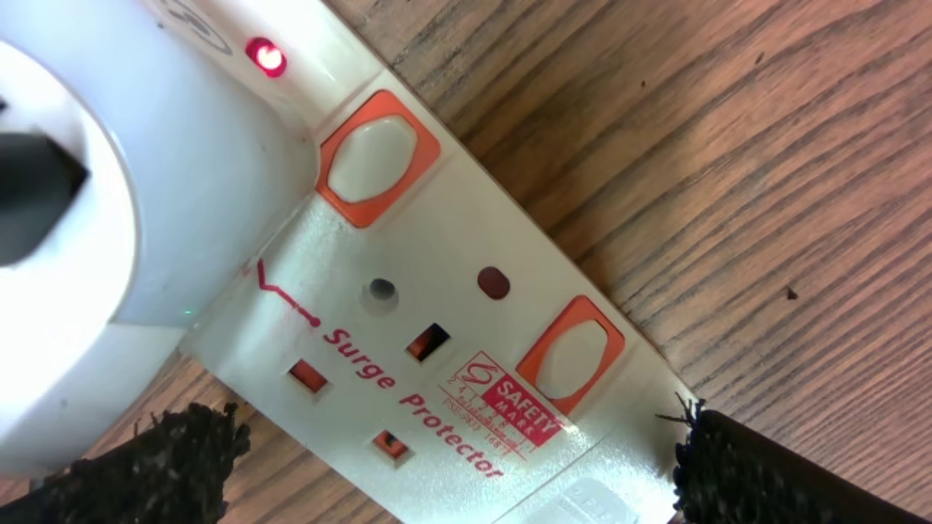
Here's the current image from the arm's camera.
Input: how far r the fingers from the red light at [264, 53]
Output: Roughly 7.7 cm
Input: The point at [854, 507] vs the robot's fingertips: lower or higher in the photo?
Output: Lower
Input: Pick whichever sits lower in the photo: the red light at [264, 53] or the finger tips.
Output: The finger tips
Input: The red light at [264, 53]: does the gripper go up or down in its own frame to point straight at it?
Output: Up
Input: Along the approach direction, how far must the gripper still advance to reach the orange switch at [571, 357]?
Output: Roughly 0.6 cm
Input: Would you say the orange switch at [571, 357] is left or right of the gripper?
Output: Right
